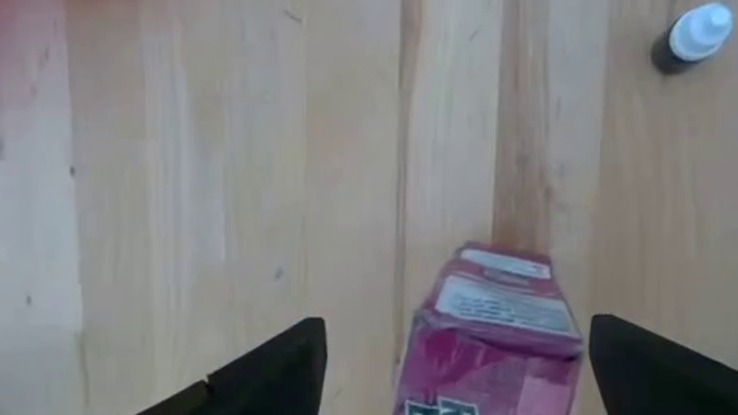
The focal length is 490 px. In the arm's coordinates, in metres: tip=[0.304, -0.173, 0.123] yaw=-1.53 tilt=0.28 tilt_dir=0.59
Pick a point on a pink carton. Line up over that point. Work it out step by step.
Pink carton: at (485, 377)
Spot straight below the gripper: (458, 316)
Offset right in the image ≈ 0.007 m
Offset up in the image ≈ -0.015 m
Image right, in the arm's axes = (cos(yaw), sin(yaw)) = (cos(-1.53), sin(-1.53)) = (0.041, -0.999)
Image up, in the arm's axes = (-sin(yaw), cos(yaw)) = (0.999, 0.041)
Move = offset right × image right + offset up × image up = 0.007 × (0.041, -0.999) + (-0.015) × (0.999, 0.041) = (-0.015, -0.008) m
Target = tip + move = (0.304, -0.173) + (-0.015, -0.008) = (0.289, -0.181) m
Distance to move = √((-0.015)² + (-0.008)²) = 0.017 m
Lined up before the move (within 0.02 m)? 0.017 < 0.02, so yes
